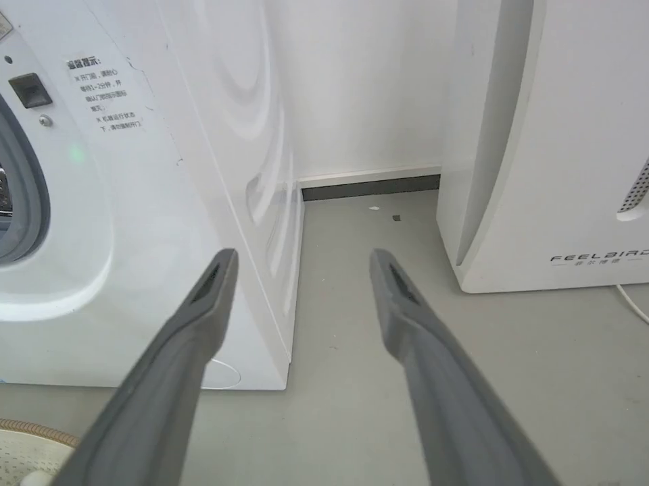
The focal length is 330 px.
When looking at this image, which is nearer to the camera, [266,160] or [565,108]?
[565,108]

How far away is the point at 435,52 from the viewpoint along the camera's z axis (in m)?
0.64

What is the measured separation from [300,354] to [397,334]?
519 mm

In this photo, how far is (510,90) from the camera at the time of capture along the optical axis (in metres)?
0.39

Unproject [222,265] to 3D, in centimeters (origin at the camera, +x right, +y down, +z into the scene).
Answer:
(-3.1, 0.7, 9.8)

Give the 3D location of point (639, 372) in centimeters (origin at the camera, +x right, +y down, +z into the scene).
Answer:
(44.7, 18.4, 48.6)

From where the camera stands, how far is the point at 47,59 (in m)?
0.18

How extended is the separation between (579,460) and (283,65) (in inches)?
31.11

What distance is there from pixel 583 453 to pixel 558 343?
15.9 centimetres

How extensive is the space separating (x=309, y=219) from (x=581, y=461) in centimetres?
65.4

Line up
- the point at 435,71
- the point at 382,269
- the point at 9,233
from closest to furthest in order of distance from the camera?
the point at 382,269 → the point at 9,233 → the point at 435,71

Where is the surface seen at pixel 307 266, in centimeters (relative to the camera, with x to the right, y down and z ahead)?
(-3.7, 5.2, 72.9)

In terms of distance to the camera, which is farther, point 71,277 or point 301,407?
point 301,407

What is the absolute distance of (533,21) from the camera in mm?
317

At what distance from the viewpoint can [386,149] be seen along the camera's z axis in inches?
31.02

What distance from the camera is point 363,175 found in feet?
2.74

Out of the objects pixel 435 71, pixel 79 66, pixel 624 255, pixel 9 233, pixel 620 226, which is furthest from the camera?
pixel 435 71

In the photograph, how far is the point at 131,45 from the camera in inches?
7.21

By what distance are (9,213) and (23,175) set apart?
0.740 ft

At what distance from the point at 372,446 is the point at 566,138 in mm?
453

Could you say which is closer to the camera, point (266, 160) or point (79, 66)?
point (79, 66)

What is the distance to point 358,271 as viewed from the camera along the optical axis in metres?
0.70

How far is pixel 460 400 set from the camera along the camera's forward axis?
0.07m
